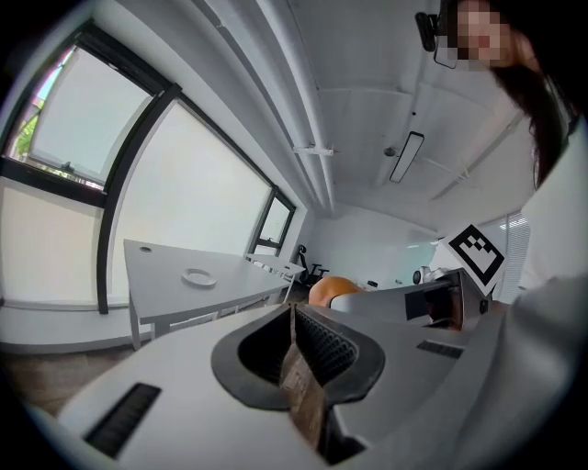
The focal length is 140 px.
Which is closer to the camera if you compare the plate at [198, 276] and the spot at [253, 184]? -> plate at [198, 276]
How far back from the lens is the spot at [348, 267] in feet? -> 10.3
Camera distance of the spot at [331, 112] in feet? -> 5.6
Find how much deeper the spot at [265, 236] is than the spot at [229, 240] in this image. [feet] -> 2.3
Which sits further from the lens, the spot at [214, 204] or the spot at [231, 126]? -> spot at [214, 204]
